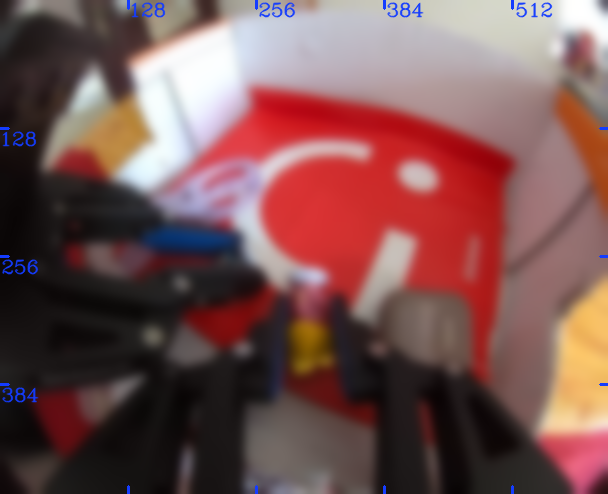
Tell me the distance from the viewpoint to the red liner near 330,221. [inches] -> The camera's distance to the red liner near 330,221 comes out to 6.2 in.
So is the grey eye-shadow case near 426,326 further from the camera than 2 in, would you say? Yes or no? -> yes
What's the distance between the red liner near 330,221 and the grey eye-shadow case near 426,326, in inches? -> Straight-line distance, the red liner near 330,221 to the grey eye-shadow case near 426,326: 3.4 in.
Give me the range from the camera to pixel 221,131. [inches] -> Relative to the camera, pixel 221,131 sits at a depth of 8.4 in.
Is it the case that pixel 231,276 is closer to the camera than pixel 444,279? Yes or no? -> yes
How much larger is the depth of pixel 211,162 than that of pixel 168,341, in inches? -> Behind pixel 168,341, at a greater camera distance, sits pixel 211,162, by 5.1 in.
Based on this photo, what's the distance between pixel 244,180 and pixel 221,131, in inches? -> The distance separating pixel 244,180 and pixel 221,131 is roughly 4.0 in.
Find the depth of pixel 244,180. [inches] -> Pixel 244,180 lies at roughly 6.0 in from the camera.
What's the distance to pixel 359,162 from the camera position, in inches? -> Pixel 359,162 lies at roughly 7.1 in from the camera.
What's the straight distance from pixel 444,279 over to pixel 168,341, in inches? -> Taking depth into account, pixel 444,279 and pixel 168,341 are 5.5 in apart.
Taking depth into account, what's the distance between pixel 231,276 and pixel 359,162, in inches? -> The real-world distance between pixel 231,276 and pixel 359,162 is approximately 5.2 in.
